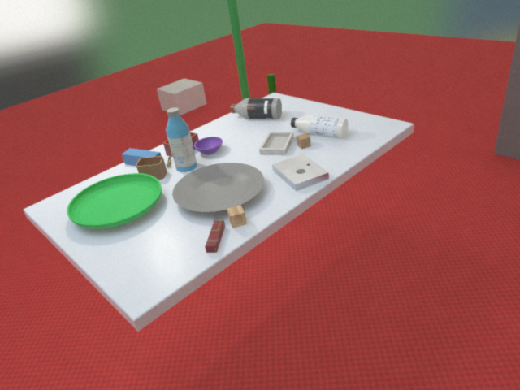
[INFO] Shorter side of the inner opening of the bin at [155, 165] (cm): 4.4 centimetres
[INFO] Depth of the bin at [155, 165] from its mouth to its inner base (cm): 4.3 centimetres
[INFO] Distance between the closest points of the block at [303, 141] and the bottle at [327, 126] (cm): 3.7 centimetres
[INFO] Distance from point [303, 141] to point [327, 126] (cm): 8.7 centimetres
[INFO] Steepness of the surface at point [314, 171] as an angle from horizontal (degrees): 0°
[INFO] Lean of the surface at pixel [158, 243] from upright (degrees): 90°
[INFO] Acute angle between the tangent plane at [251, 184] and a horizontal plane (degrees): 22°
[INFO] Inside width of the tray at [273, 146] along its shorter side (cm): 6.1 centimetres
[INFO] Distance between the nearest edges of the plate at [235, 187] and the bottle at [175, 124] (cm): 4.5 centimetres
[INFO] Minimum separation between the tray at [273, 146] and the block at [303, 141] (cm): 1.9 centimetres
